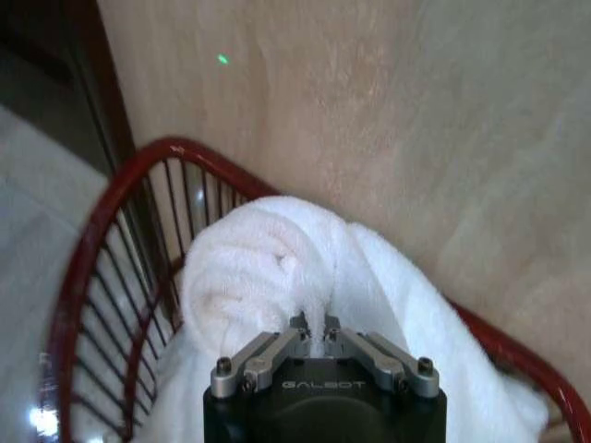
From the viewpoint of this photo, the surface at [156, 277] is 36.9 cm away.
